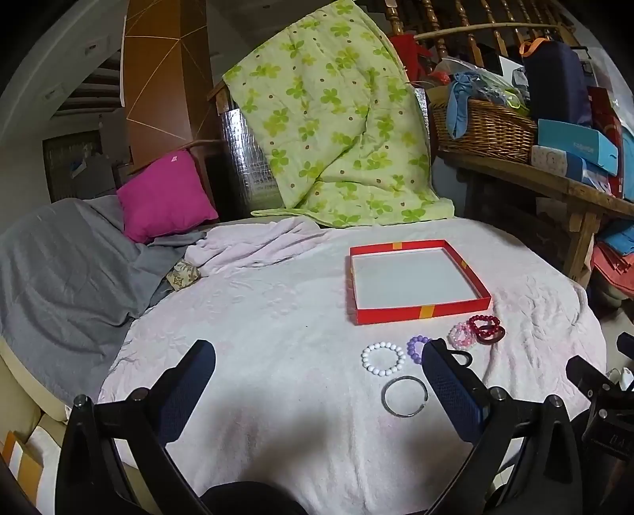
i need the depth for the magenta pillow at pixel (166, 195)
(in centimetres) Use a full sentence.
The magenta pillow at pixel (166, 195) sits 76.2 centimeters from the camera.
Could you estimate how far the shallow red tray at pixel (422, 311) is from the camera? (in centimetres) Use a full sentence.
The shallow red tray at pixel (422, 311) lies at roughly 38.5 centimeters from the camera.
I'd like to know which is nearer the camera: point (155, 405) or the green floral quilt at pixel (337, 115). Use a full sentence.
Depth-wise, of point (155, 405) and the green floral quilt at pixel (337, 115), the nearer is point (155, 405).
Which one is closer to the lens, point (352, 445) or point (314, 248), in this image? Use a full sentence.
Looking at point (352, 445) and point (314, 248), what sits nearer the lens is point (352, 445).
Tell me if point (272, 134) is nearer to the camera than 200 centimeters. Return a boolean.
True
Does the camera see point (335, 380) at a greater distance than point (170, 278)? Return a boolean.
False
